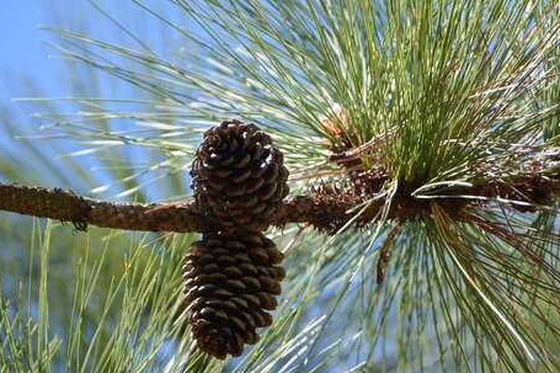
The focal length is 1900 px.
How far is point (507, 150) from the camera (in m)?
1.35
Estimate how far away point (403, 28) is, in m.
1.36
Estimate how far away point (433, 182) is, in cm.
138.7
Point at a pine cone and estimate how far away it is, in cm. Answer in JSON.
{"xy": [230, 289], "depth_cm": 133.5}
